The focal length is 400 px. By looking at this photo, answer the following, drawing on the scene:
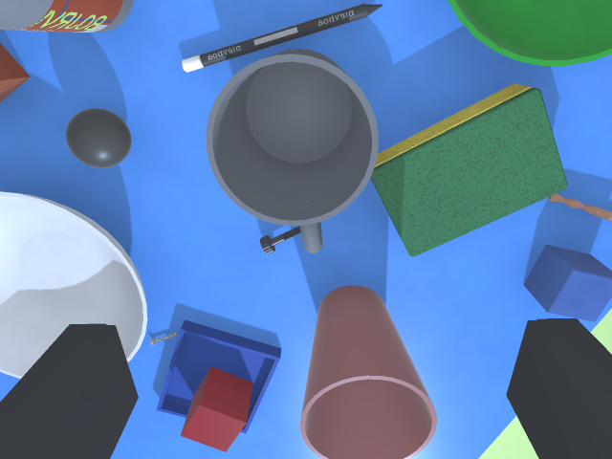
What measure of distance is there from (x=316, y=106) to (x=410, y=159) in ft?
0.243

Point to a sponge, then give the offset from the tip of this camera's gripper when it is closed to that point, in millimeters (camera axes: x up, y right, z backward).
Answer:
[469,169], offset (70, 106, -174)

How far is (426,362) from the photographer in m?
0.379

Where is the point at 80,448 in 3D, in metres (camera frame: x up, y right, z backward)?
(-0.040, -0.041, -0.073)

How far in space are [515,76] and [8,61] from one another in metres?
0.338

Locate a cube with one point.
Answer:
(570, 283)

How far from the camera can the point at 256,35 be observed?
261 millimetres

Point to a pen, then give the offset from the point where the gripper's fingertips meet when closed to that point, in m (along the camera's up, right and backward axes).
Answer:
(279, 36), offset (0.152, -0.020, -0.163)

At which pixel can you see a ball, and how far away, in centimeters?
(98, 138), 25.4 centimeters

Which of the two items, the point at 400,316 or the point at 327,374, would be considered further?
the point at 400,316

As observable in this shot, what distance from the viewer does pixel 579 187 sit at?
0.994 feet

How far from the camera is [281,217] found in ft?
0.663

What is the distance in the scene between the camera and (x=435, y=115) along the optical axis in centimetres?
28.1

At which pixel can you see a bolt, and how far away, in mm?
(276, 240), 314 mm

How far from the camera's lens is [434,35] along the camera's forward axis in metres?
0.260

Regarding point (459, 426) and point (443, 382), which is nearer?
point (443, 382)

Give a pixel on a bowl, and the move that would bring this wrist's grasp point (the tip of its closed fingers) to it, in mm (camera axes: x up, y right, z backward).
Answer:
(60, 280), offset (-14, -212, -249)

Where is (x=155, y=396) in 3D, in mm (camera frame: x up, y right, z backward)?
(-168, -152, -403)

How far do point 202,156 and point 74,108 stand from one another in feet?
0.307

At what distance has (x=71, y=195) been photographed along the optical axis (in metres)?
0.311

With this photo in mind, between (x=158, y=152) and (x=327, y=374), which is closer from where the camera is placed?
(x=327, y=374)

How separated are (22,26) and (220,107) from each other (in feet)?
0.321

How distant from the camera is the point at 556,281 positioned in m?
0.303
